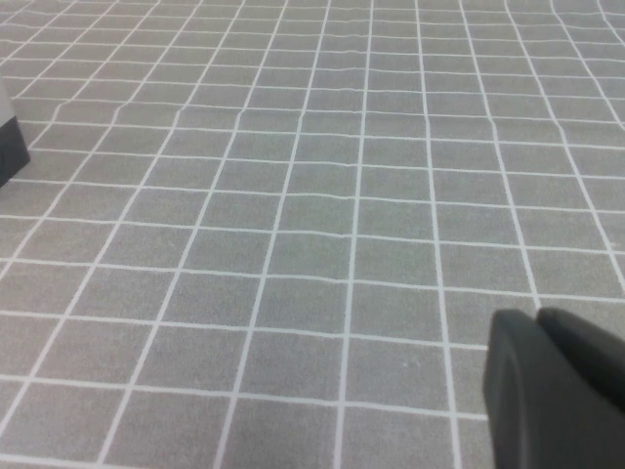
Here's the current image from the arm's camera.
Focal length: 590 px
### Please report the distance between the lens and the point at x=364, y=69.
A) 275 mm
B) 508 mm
B

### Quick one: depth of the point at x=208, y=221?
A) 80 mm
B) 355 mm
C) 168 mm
B

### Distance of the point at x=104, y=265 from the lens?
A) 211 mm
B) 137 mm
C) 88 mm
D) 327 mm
D

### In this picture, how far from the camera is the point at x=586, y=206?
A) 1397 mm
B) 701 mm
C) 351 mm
C

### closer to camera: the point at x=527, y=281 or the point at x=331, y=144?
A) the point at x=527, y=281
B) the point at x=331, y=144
A

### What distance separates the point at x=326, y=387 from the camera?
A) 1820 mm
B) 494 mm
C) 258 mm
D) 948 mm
C

